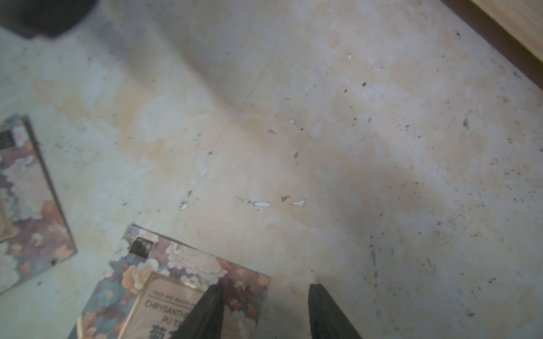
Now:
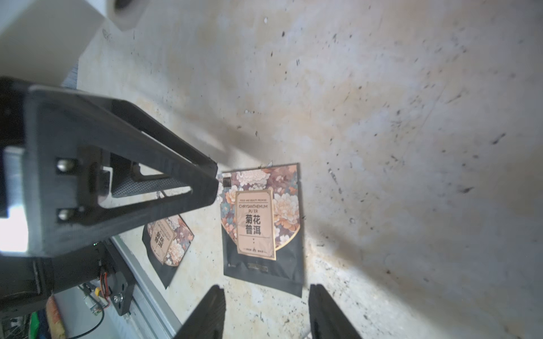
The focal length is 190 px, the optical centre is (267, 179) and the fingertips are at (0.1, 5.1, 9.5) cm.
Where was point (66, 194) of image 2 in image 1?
out of view
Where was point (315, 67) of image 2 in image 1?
[384, 137]
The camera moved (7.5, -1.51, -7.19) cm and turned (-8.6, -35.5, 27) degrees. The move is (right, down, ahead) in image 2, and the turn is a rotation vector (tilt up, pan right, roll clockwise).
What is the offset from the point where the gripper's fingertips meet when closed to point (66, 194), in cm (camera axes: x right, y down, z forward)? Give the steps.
Match in image 1: out of view, so can't triangulate
Depth ≈ 8.0 cm
Right of the camera = (x − centre x) × depth ÷ focal length = (66 − 267) × 8.0 ÷ 190 = -8.5 cm
Down from the camera = (y − centre y) × depth ÷ focal length = (194 − 179) × 8.0 ÷ 190 = 0.6 cm
From the fingertips = (right, down, depth) − fingertips = (-8.5, 0.6, 8.0) − (0.1, 5.1, 9.5) = (-8.6, -4.5, -1.5) cm
Would closing now pinch that exact spot? no
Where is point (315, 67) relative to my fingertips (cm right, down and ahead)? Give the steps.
Match in image 1: (384, 137)
Lens distortion: small
Without the rotation = (384, 137) rotated by (8.6, 35.5, -27) degrees = (634, -121)
Parallax in x = 634 − 315 = 319 px
Pixels from centre = 634 − 267 = 367 px
Depth = (focal length × move right − pixels from centre × move ahead) ÷ parallax = (190 × 7.5 − 367 × (-7.19)) ÷ 319 = (1425 − (-2638.73)) ÷ 319 = 4063.73 ÷ 319 = 12.7 cm
Right of the camera ≈ 3.2 cm
Down from the camera ≈ -7.0 cm
From the fingertips = (right, down, depth) − fingertips = (3.2, -7.0, 12.7) − (0.1, 5.1, 9.5) = (3.1, -12.1, 3.2) cm
Would closing now pinch that exact spot? no
